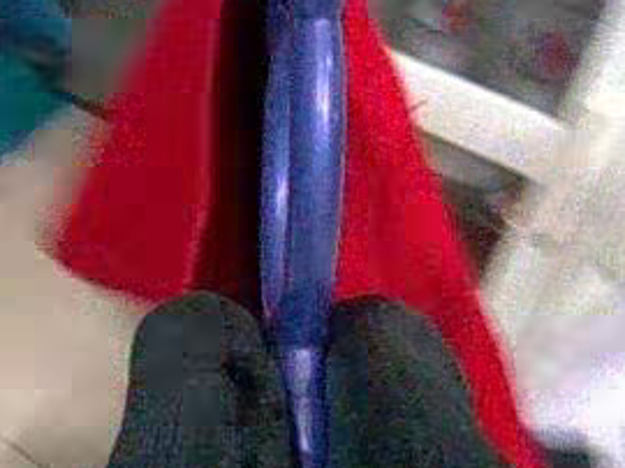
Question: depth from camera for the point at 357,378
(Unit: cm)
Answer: ~7.8 cm.

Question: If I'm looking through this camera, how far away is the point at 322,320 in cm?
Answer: ~9.1 cm.

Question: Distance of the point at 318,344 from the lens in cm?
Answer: ~9.0 cm.

